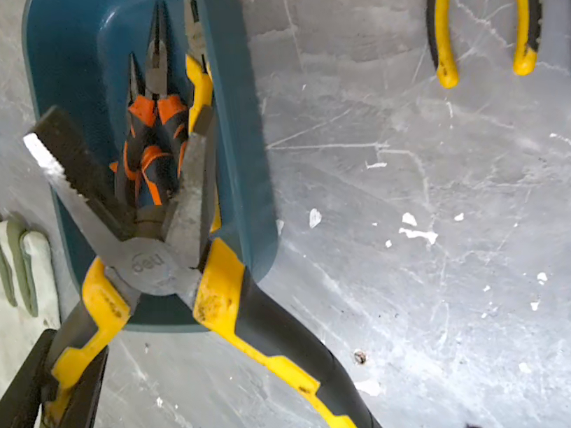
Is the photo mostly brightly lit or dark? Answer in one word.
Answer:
Bright
Is the spot at (418, 96) less than 650 millimeters from the camera?
Answer:
Yes.
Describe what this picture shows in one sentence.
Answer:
Open pliers with yellow and black handles are seen above a blue bin holding more hand tools, on a grey marbled surface with white flecks.
How far is the spot at (119, 319) away from the spot at (418, 96)? Answer in a sentence.
Answer:
I'd say 216 millimeters.
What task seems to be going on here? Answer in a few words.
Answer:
Sorting pliers into a bin
